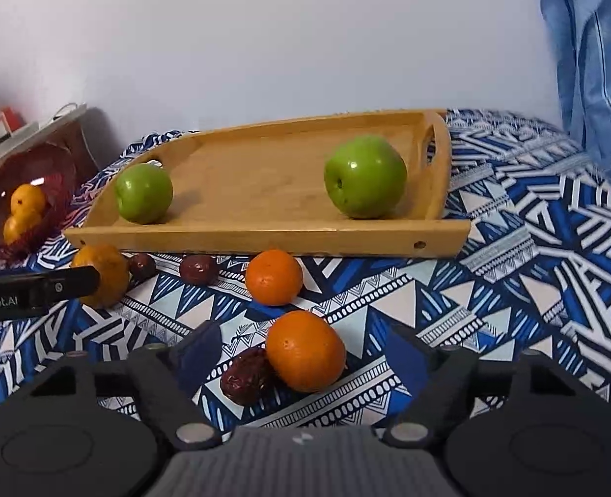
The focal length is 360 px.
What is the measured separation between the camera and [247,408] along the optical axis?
175mm

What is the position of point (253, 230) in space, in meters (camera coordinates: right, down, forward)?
(-0.036, -0.012, 0.250)

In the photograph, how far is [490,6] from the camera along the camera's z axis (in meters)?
0.427

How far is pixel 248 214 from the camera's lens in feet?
1.016

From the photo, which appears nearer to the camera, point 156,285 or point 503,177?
point 156,285

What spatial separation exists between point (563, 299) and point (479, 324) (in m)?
0.062

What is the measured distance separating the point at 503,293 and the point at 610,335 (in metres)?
0.078

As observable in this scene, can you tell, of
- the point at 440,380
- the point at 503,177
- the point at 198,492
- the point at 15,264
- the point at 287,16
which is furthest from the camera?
the point at 287,16

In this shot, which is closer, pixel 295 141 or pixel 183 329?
pixel 183 329

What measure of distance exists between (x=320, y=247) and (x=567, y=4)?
1.816ft

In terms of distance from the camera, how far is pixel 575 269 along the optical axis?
0.656 feet

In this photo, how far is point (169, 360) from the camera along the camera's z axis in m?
0.093

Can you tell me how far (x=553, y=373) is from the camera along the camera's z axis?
0.230 feet

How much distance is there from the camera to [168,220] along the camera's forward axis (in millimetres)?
336

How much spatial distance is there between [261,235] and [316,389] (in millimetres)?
120

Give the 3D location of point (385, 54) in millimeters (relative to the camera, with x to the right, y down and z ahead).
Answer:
(131, -314, 528)

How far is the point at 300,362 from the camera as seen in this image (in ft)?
0.518

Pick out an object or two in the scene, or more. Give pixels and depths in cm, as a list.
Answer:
- dried red date (247, 381): 17.0 cm
